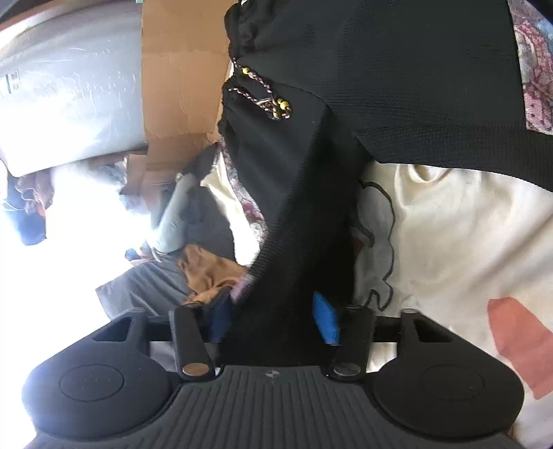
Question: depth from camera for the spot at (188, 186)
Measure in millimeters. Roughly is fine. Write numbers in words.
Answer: Seven hundred thirty-nine millimetres.

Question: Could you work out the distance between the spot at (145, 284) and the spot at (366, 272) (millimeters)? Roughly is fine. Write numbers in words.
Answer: Seven hundred sixty millimetres.

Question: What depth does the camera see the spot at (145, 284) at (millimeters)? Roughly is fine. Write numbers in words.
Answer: Seven hundred eighty-two millimetres.

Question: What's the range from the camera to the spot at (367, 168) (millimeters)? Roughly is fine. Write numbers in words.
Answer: Two hundred nine millimetres.

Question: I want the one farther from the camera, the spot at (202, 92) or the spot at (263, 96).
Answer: The spot at (202, 92).

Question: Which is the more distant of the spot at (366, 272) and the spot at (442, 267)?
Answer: The spot at (366, 272).

